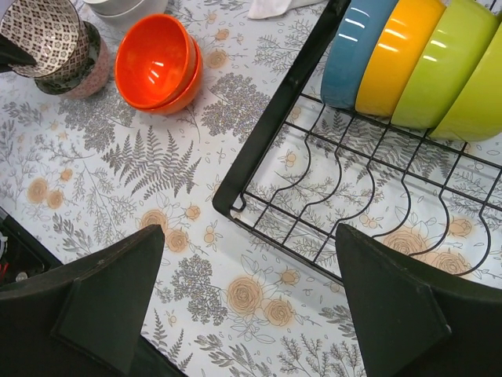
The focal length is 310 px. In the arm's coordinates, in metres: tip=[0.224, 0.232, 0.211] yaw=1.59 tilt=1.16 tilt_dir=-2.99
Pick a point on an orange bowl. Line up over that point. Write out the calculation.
Orange bowl: at (154, 64)
Going straight down, the gripper lands at: (300, 255)
Offset right in the image ~ -0.177 m
Offset up in the image ~ 0.245 m
Image right, in the arm's axes = (cos(yaw), sin(yaw)) = (cos(1.59), sin(1.59)) = (-0.019, 1.000)
Image up, in the arm's axes = (-sin(yaw), cos(yaw)) = (-1.000, -0.019)
Move = offset right * image right + offset up * image up = -0.177 * (-0.019, 1.000) + 0.245 * (-1.000, -0.019) = (-0.242, -0.182) m
New position = tip + move = (0.224, 0.232) + (-0.242, -0.182) = (-0.018, 0.050) m
Length of the move = sqrt((-0.242)**2 + (-0.182)**2) = 0.303 m
Lined up before moving (within 0.02 m)? 0.303 >= 0.02, so no
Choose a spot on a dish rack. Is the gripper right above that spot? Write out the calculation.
Dish rack: at (365, 156)
Going straight down, the gripper lands at: (300, 255)
Offset right in the image ~ 0.069 m
Offset up in the image ~ 0.097 m
Image right, in the arm's axes = (cos(yaw), sin(yaw)) = (cos(1.59), sin(1.59)) = (-0.019, 1.000)
Image up, in the arm's axes = (-sin(yaw), cos(yaw)) = (-1.000, -0.019)
Move = offset right * image right + offset up * image up = 0.069 * (-0.019, 1.000) + 0.097 * (-1.000, -0.019) = (-0.098, 0.067) m
New position = tip + move = (0.224, 0.232) + (-0.098, 0.067) = (0.126, 0.299) m
Length of the move = sqrt((-0.098)**2 + 0.067**2) = 0.119 m
Lined up (within 0.02 m)? 0.119 >= 0.02, so no
